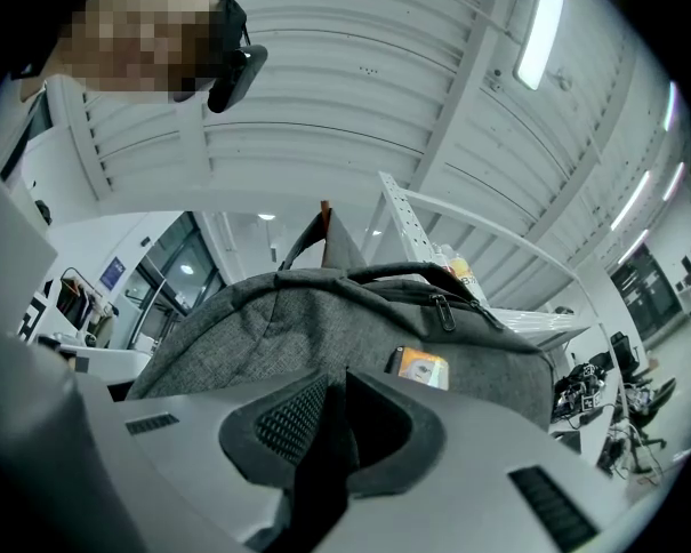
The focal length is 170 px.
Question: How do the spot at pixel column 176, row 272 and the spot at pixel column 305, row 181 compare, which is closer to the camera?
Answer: The spot at pixel column 305, row 181

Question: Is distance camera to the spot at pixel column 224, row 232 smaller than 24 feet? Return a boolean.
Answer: True

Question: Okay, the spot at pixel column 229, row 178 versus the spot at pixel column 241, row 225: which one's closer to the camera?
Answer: The spot at pixel column 229, row 178

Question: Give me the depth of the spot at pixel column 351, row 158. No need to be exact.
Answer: Approx. 4 feet

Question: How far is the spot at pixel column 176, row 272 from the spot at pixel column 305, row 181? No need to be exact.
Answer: Approx. 13 feet

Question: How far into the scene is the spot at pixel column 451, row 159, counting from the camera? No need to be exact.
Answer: Approx. 4 feet

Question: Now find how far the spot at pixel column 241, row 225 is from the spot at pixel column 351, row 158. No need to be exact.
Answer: Approx. 10 feet

